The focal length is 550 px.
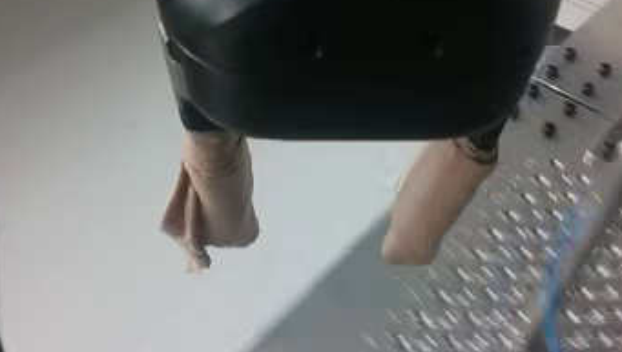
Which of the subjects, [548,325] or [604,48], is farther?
[604,48]

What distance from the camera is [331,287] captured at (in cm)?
34.2

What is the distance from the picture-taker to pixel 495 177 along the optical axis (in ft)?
1.293

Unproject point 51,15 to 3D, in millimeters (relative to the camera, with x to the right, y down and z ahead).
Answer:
(-655, -406, 1405)

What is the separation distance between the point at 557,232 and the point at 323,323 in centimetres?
16.5

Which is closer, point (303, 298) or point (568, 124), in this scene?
point (303, 298)

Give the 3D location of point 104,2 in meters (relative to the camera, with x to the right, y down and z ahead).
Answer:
(-0.518, -0.435, 1.398)

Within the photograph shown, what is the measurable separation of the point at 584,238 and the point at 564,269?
2.9 centimetres

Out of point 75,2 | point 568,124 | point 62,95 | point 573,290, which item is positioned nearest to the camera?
point 573,290

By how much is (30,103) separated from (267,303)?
85.8 centimetres

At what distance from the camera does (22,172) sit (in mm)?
968

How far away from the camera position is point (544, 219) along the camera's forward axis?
371 mm

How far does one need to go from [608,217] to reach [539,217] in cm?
4.5

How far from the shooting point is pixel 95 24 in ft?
4.349

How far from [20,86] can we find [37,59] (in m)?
0.098

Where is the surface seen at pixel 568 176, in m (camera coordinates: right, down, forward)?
(0.180, 0.000, 0.394)

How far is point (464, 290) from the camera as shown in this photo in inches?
13.33

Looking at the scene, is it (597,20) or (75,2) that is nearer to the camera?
(597,20)

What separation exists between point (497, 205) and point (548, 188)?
0.039 m

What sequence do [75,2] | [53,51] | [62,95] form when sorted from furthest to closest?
[75,2], [53,51], [62,95]

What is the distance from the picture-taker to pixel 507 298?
335mm

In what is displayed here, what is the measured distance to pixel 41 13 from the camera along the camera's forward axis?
1.429 metres

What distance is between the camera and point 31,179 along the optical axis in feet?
3.134
